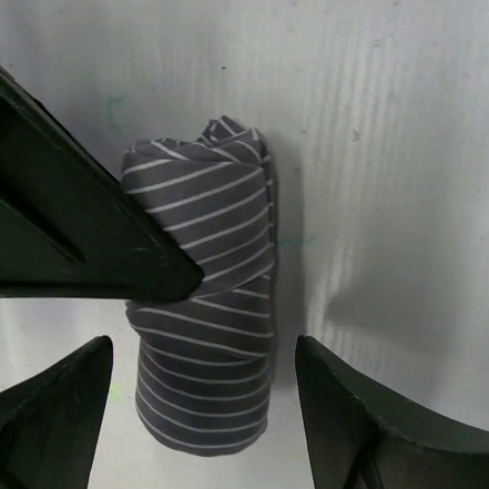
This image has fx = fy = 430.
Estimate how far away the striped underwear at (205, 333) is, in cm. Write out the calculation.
Real size ≈ 10.6 cm
Endpoints: (197, 139), (210, 455)
Apparent size = sqrt((210 - 197)^2 + (455 - 139)^2) = 316 px
Depth = focal length * real size / apparent size = 430 * 10.6 / 316 = 14.4 cm
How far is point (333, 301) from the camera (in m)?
0.162
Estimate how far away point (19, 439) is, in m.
0.078
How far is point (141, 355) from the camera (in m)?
0.153
